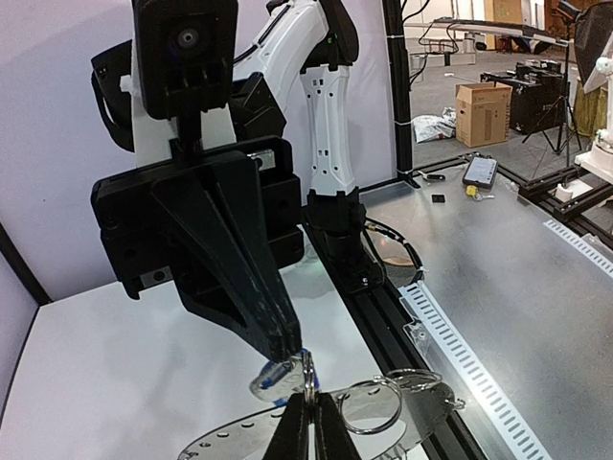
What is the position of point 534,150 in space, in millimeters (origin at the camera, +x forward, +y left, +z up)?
(2308, -2068, 701)

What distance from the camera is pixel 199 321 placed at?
544 millimetres

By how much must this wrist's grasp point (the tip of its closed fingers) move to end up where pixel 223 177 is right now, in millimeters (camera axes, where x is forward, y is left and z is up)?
(37, 33, 76)

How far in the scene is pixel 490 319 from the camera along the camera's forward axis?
0.42 metres

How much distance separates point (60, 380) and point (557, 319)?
33.81 inches

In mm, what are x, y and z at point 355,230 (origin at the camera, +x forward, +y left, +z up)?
(533, -93, 1)

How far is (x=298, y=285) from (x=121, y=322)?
0.36 meters

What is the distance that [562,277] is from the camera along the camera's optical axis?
0.44m

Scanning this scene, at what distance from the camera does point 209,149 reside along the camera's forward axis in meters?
0.16

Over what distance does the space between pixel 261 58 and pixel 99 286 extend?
0.72m

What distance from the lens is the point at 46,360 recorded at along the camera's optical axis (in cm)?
50.5

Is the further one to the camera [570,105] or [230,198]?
[570,105]

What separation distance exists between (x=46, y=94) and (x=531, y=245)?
993mm

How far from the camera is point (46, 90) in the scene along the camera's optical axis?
47.6 cm

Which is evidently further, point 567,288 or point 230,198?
point 567,288

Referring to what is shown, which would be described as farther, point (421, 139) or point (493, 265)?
point (421, 139)

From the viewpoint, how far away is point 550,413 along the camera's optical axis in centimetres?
28.1

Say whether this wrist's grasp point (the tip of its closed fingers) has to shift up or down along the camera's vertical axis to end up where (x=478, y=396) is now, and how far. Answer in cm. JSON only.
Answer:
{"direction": "down", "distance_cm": 15.4}

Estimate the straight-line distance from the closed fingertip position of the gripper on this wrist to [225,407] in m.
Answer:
0.37

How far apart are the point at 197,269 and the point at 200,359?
397mm

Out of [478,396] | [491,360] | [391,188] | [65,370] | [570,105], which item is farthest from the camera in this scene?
[570,105]

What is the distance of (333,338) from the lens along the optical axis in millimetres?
470

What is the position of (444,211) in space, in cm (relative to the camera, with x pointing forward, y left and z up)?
(66.6, -31.7, 4.3)

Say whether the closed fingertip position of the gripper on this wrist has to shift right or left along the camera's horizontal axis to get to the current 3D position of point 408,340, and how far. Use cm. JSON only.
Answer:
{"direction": "right", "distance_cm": 15.5}

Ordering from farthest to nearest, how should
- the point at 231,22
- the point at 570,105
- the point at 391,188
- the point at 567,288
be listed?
1. the point at 570,105
2. the point at 391,188
3. the point at 567,288
4. the point at 231,22

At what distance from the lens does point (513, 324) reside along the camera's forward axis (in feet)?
1.32

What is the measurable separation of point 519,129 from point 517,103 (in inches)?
10.93
